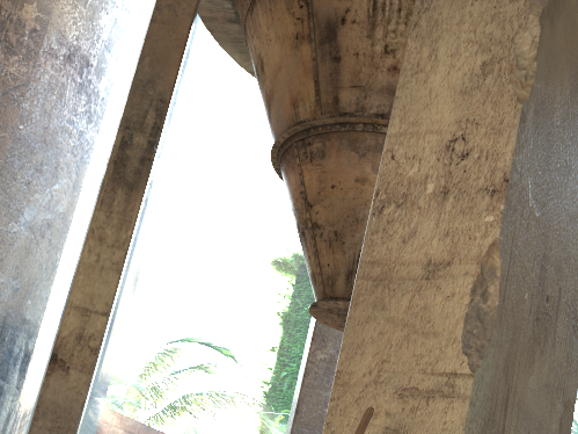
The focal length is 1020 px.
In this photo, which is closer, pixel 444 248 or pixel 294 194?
pixel 444 248

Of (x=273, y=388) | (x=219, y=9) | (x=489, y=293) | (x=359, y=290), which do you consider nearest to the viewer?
(x=489, y=293)

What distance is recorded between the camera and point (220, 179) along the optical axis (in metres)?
25.8

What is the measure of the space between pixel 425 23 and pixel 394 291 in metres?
1.31

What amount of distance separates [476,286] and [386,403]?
0.58 meters

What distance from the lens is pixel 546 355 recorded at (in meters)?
4.39

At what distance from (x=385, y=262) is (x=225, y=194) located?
21406 mm

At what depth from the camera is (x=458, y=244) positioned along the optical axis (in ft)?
13.5

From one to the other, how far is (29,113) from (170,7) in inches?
105

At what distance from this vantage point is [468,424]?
3758 mm

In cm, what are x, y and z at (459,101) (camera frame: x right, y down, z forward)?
(73, -49, 443)

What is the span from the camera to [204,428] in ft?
74.6

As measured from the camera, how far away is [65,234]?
437 inches

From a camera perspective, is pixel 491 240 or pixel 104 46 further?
pixel 104 46

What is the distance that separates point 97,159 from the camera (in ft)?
38.6

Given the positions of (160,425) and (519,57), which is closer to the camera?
(519,57)

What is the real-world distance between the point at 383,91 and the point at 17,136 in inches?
170

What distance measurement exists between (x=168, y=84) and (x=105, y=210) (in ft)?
3.83

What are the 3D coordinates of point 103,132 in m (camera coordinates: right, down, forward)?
(-2.11, -0.94, 11.79)

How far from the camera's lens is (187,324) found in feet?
79.2

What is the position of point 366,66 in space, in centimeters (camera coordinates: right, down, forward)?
(57, -108, 763)

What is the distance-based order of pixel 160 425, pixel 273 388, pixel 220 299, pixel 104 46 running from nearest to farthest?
pixel 104 46
pixel 220 299
pixel 160 425
pixel 273 388

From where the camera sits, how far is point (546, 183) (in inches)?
175
